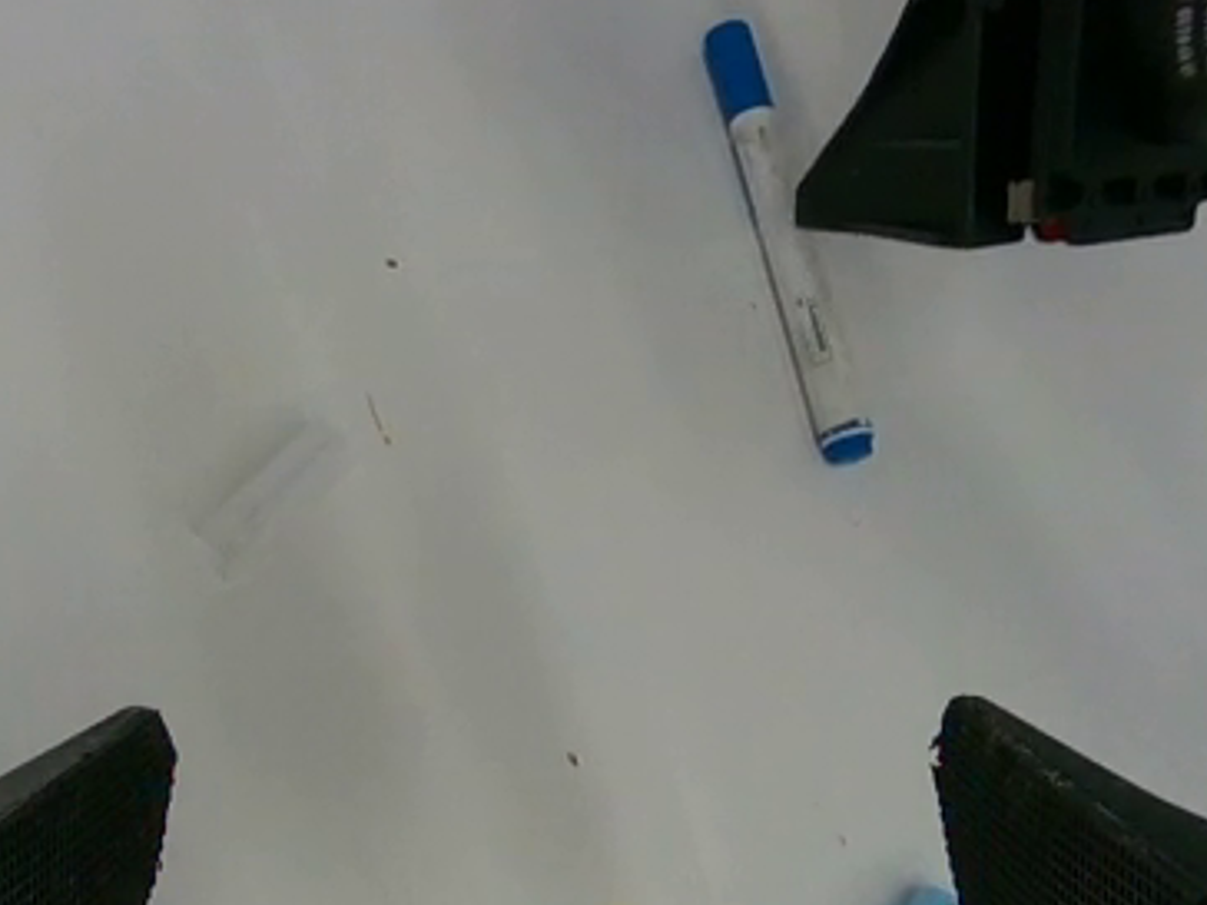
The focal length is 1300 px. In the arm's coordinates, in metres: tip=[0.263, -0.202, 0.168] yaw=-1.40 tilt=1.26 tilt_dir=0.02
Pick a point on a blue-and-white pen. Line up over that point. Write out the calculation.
Blue-and-white pen: at (727, 51)
Going straight down, the gripper lands at: (247, 876)
Gap right in the picture ≈ 0.126 m
Gap up in the picture ≈ 0.255 m
Picture right, in the arm's axes = (cos(yaw), sin(yaw)) = (cos(-1.40), sin(-1.40)) = (0.170, -0.985)
Picture up, in the arm's axes = (-sin(yaw), cos(yaw)) = (0.985, 0.170)
Move = gap right * picture right + gap up * picture up = 0.126 * (0.170, -0.985) + 0.255 * (0.985, 0.170) = (0.273, -0.081) m
Target = tip + move = (0.263, -0.202) + (0.273, -0.081) = (0.536, -0.283) m
Length of the move = sqrt(0.273^2 + (-0.081)^2) = 0.285 m
Already lined up (within 0.02 m)? 0.285 >= 0.02, so no
